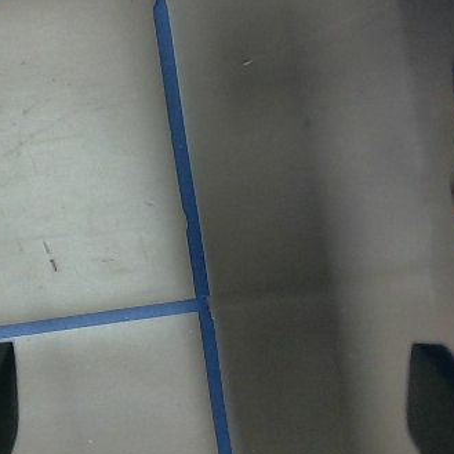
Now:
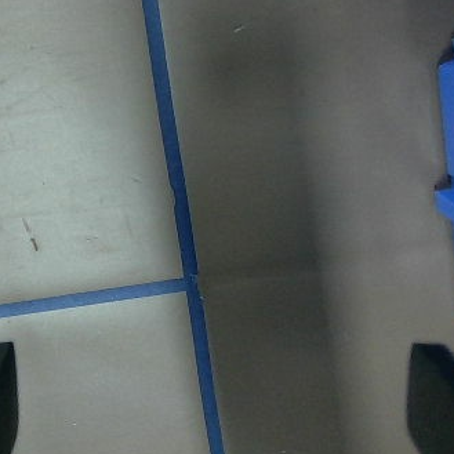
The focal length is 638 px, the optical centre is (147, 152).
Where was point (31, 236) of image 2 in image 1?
[50, 258]
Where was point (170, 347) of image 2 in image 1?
[183, 366]
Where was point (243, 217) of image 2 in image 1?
[253, 240]
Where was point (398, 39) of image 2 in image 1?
[398, 72]
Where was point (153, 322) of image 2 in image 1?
[167, 341]
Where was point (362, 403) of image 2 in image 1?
[369, 423]
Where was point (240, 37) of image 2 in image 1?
[249, 70]
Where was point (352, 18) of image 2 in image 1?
[355, 53]
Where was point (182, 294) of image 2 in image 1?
[194, 315]
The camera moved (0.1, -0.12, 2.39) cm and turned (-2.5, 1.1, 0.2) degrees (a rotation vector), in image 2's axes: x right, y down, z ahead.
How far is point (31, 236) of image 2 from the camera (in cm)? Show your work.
Match in image 1: (50, 258)
Lens distortion: small
With the camera's turn undone = (50, 258) rotated by (2.5, -1.1, -0.2) degrees = (38, 230)
Shift in x = 38 - 31 = 7 px, too small to triangulate
Depth ≈ 42.9 cm
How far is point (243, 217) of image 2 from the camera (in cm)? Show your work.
Match in image 1: (253, 240)
Lens distortion: small
With the camera's turn undone = (253, 240) rotated by (2.5, -1.1, -0.2) degrees = (240, 211)
Shift in y = 211 - 217 = -6 px, too small to triangulate
Depth ≈ 42.2 cm
